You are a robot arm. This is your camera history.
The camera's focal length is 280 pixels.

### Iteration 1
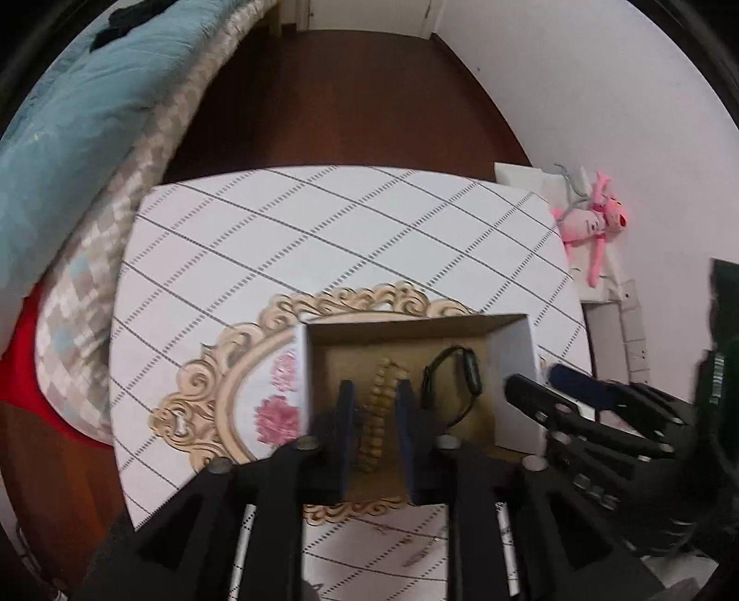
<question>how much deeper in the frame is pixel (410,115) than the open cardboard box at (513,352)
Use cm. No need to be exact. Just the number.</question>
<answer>74</answer>
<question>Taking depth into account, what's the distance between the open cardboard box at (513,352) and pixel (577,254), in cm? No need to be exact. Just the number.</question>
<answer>68</answer>
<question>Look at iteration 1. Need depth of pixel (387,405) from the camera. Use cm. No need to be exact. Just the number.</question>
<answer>24</answer>

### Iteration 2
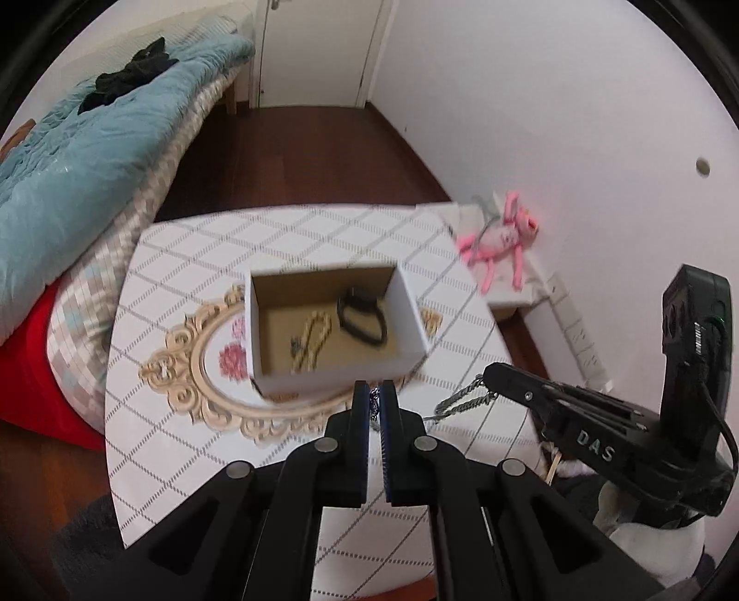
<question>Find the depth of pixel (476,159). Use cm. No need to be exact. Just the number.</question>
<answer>99</answer>
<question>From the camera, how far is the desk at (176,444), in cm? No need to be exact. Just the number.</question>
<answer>24</answer>
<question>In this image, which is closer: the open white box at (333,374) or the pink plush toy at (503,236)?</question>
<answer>open white box</answer>
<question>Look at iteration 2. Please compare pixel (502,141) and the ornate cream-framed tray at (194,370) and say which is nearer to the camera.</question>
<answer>ornate cream-framed tray at (194,370)</answer>
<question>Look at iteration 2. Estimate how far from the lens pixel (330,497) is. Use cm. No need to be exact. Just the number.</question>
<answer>7</answer>
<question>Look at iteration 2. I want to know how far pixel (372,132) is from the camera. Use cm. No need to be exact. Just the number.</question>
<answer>165</answer>
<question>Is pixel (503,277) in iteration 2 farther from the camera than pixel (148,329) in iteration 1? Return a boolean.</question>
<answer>True</answer>
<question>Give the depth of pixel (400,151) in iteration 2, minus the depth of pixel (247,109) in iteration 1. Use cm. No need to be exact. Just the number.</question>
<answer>72</answer>
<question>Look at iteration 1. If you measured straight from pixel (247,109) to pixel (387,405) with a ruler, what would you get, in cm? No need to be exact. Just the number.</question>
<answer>122</answer>
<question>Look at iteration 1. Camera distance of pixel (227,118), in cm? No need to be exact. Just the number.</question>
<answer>83</answer>
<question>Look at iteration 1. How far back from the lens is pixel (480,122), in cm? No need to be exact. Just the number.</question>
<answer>104</answer>
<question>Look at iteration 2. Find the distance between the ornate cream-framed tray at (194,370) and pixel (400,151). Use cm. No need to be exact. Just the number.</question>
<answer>173</answer>
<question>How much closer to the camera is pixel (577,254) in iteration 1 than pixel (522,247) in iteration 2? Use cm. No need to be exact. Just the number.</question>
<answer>17</answer>
